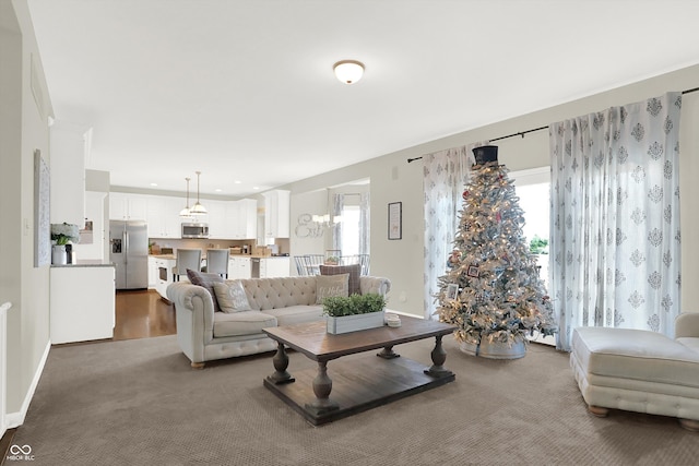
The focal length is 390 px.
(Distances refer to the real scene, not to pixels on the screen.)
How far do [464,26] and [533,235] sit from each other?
2.98m

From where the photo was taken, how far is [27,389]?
9.00ft

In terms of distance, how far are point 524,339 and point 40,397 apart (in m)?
4.22

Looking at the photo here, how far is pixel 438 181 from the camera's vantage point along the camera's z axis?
5.56 metres

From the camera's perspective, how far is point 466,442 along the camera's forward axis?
2279 millimetres

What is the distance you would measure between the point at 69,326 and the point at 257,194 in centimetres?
719

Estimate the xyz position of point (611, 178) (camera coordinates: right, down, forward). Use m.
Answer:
(2.55, -0.53, 3.81)

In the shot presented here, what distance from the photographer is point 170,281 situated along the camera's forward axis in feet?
26.1

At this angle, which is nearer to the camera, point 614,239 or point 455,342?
point 614,239

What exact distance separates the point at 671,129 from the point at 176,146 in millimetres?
6176

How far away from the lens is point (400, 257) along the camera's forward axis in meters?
6.30

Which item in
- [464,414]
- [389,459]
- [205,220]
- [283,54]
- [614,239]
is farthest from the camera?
[205,220]

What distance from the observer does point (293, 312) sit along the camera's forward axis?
430 centimetres

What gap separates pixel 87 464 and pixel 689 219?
15.5 feet

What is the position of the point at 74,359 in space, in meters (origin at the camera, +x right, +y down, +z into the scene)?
(-2.73, 1.26, 3.88)

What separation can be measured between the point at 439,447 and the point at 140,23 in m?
3.39

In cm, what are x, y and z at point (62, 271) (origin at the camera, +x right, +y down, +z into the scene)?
(-325, 43, 442)

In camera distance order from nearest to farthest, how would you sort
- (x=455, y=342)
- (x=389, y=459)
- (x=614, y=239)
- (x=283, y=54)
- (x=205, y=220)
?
(x=389, y=459), (x=283, y=54), (x=614, y=239), (x=455, y=342), (x=205, y=220)

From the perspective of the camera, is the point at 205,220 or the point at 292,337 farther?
the point at 205,220

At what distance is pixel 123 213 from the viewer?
9.95 meters

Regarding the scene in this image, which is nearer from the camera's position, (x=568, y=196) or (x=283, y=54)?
(x=283, y=54)

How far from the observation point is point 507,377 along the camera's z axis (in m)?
3.40

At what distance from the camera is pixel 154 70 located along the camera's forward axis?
3482mm
